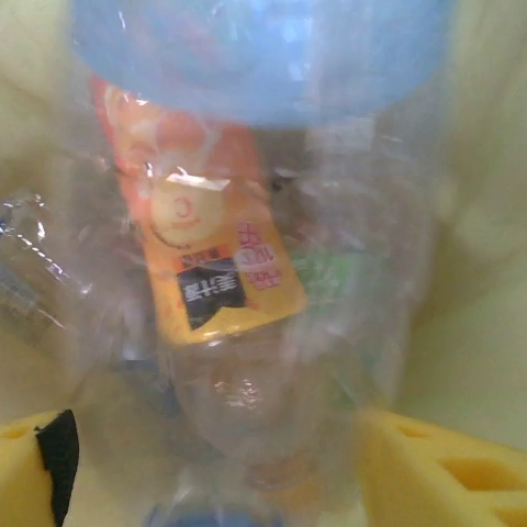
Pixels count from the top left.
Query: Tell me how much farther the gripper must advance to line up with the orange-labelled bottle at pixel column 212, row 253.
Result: 0.036 meters in the pointing direction.
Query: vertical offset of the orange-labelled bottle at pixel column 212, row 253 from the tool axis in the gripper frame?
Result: The gripper should go 0.026 meters up.
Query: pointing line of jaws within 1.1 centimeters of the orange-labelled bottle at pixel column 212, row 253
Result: No
